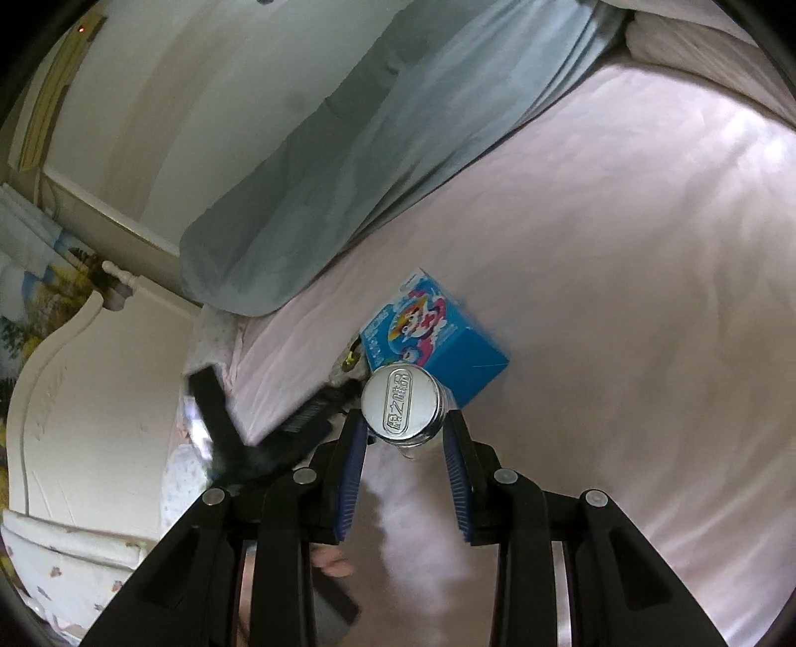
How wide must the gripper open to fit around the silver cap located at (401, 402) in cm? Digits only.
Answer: 3.4
